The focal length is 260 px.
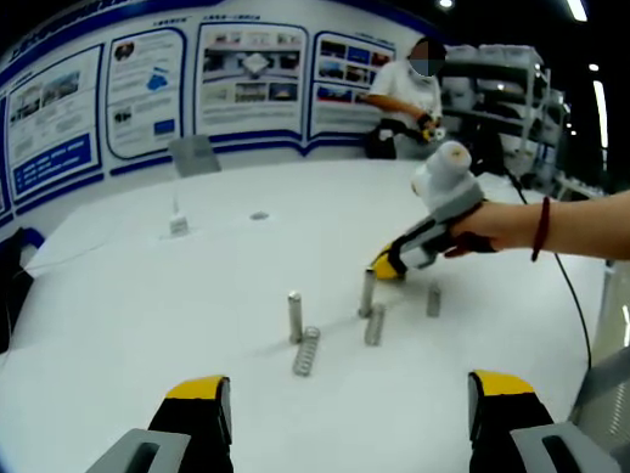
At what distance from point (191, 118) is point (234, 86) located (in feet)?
1.41

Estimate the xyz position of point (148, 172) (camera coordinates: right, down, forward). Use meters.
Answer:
(-1.409, -0.562, 1.801)

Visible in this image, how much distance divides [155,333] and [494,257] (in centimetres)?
55.7

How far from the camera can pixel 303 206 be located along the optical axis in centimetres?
60.7

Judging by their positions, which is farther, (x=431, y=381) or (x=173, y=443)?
(x=431, y=381)

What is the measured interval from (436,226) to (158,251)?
45.1 cm

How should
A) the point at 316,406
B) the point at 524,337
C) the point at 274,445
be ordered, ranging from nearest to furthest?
the point at 274,445 → the point at 316,406 → the point at 524,337

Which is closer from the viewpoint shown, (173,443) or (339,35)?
(173,443)

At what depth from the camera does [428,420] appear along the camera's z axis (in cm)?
15.6

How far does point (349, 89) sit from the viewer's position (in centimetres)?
226.0

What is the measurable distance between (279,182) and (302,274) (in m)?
0.52

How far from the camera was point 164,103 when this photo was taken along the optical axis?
63.47 inches

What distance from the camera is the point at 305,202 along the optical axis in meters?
0.64

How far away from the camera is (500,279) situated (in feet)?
1.11

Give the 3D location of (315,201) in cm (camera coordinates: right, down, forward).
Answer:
(0.1, -8.9, 64.5)

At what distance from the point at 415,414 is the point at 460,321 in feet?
0.47

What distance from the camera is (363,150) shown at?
8.739 ft

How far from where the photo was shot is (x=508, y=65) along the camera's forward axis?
55.78 inches

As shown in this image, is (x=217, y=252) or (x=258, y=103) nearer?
(x=217, y=252)

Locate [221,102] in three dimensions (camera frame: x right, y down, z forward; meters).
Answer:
(-0.792, -1.111, 1.837)

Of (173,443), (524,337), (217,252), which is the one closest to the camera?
(173,443)

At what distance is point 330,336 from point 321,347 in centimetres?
1.7

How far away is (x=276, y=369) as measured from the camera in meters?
0.21
